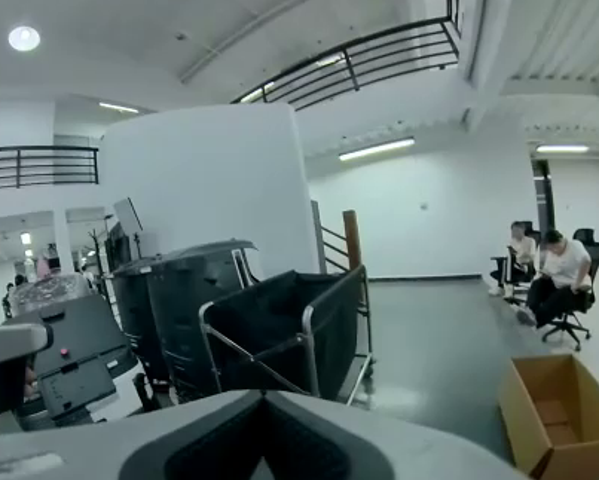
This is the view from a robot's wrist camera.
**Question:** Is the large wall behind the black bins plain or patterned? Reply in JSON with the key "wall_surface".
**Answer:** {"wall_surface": "plain"}

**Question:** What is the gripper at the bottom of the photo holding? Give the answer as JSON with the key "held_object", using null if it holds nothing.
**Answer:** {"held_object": null}

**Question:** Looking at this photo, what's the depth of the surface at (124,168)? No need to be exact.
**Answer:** The camera is 2.6m from the surface at (124,168).

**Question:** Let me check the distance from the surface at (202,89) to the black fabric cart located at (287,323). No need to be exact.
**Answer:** About 7.5m apart.

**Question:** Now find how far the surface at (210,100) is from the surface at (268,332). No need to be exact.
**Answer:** Just about 7.5m.

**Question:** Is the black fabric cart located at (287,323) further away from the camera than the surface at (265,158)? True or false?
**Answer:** false

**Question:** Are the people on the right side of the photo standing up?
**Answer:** No, they're seated

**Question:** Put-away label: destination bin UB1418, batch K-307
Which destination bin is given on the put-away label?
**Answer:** The destination bin is UB1418.

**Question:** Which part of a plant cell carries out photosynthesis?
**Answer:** The chloroplast

